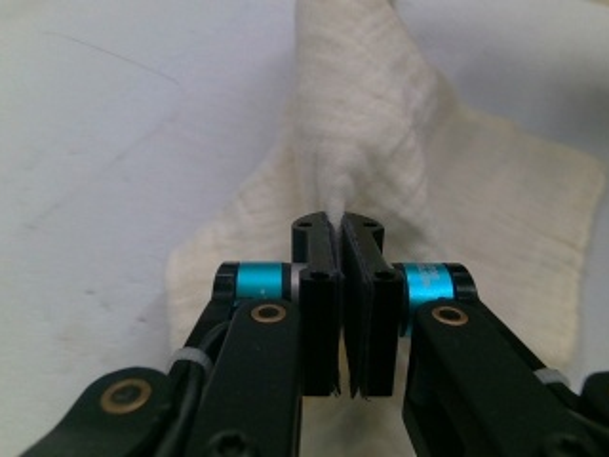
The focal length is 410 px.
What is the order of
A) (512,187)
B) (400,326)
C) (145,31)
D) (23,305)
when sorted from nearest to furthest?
1. (400,326)
2. (23,305)
3. (512,187)
4. (145,31)

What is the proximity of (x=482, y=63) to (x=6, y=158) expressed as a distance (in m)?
0.31

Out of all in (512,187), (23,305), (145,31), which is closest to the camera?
(23,305)

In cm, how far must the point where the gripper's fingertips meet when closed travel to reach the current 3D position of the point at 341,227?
0.9

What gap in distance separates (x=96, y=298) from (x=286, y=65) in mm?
193

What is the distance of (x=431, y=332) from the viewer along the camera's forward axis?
2.64 inches

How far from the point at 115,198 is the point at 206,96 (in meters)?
0.09

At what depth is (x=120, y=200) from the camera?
0.19 meters

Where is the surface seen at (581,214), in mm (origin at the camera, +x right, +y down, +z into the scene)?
(142, -7, 214)

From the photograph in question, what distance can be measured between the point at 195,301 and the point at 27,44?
235 millimetres

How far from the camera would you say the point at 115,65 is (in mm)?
263

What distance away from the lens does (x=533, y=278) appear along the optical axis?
186 mm

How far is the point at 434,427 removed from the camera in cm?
6.9

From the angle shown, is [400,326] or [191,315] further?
[191,315]

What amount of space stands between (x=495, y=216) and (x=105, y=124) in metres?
0.21

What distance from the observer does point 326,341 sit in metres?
0.08

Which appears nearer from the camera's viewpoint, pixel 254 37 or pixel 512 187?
pixel 512 187

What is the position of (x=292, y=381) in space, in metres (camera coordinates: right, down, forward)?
(-0.002, 0.021, 0.056)

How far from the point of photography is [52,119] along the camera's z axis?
225 mm

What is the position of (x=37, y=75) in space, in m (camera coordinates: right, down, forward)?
(-0.165, -0.095, 0.249)

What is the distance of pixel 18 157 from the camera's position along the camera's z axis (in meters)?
0.20

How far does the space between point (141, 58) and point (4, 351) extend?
201mm

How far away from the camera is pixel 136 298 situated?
163mm

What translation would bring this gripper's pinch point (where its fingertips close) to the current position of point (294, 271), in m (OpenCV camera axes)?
(-0.009, 0.002, -0.026)

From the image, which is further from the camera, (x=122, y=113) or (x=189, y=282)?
(x=122, y=113)

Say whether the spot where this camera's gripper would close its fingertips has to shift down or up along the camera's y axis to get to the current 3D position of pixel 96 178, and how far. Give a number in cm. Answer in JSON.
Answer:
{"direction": "up", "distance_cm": 3.2}

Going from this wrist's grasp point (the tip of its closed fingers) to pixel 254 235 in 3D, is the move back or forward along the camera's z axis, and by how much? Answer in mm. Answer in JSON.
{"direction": "forward", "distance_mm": 68}
